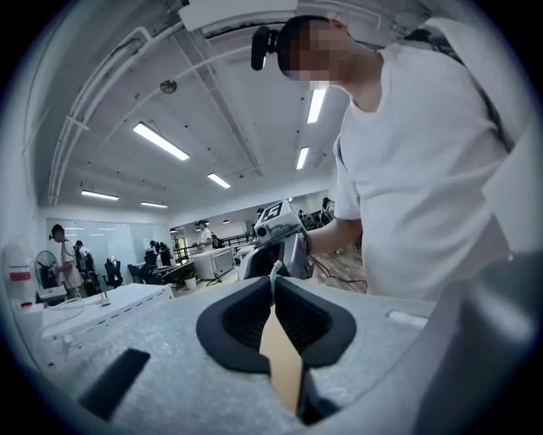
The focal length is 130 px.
(1) Point 176,183 vs point 343,297: how much deeper into the scene is the first?
Solution: Roughly 4.2 m.
(2) Point 171,160 vs point 263,248: how much deeper into the scene is the first?
Solution: Roughly 2.8 m.
(3) Point 234,198 vs point 233,265: how much deeper into the scene is the first?
Solution: Roughly 3.8 m.
